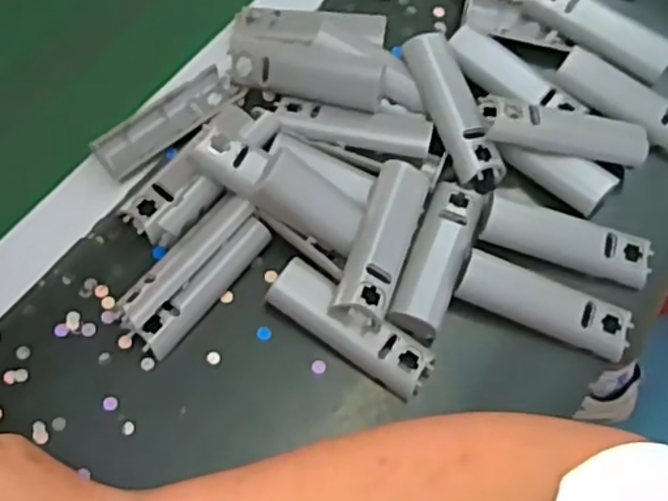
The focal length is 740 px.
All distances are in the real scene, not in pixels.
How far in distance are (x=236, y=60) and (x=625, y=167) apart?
26.8 centimetres

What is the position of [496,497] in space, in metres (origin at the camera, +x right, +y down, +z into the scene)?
(0.072, 0.113, 0.334)

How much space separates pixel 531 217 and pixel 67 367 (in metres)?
0.298

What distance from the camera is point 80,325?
430 millimetres

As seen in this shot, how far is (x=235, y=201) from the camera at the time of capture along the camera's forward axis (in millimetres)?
449

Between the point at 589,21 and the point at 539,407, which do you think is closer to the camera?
the point at 539,407

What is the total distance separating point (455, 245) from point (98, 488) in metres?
0.258

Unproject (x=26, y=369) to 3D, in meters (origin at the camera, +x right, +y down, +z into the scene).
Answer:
(-0.184, 0.071, 0.415)

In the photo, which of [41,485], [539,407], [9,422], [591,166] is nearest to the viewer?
[41,485]

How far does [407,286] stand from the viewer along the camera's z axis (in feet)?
1.460

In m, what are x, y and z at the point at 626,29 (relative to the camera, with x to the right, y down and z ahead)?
(0.194, -0.146, 0.543)

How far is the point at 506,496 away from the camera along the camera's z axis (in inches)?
13.10

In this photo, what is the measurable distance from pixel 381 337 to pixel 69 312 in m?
0.189

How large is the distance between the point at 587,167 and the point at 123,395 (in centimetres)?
32.7

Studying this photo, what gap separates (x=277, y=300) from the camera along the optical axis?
17.24 inches

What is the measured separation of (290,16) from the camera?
1.763ft

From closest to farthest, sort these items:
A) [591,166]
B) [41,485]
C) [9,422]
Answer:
[41,485] < [9,422] < [591,166]

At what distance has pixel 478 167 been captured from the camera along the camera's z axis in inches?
19.27

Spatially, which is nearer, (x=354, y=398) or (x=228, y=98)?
(x=354, y=398)

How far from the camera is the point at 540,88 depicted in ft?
1.735

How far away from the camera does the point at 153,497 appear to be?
0.335 m

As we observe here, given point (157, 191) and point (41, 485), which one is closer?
point (41, 485)

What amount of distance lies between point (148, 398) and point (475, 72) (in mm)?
312
